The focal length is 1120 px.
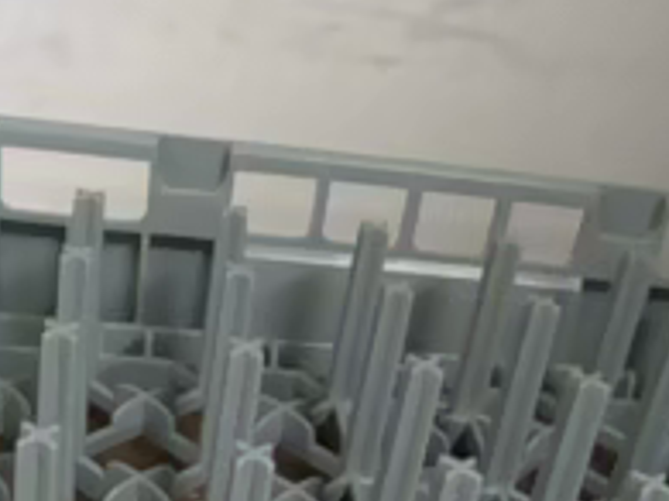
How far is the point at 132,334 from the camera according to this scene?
47.8 centimetres

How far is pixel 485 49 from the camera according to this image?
60.4 cm

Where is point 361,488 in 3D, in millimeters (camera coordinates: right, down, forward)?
(9, 86, 395)

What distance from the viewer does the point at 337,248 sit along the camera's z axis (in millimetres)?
498

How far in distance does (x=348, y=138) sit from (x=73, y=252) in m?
0.212

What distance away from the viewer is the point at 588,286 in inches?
19.40

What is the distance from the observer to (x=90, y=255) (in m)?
0.453

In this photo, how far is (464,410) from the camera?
0.465m

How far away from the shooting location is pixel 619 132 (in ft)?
2.055

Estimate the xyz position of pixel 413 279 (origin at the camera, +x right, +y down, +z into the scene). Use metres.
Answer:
(0.033, 0.014, 0.489)

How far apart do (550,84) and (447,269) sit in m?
0.168

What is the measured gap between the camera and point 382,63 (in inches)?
23.68

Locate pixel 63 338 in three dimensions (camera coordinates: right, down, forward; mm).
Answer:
(-95, 31, 382)

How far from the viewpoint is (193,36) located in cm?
58.8
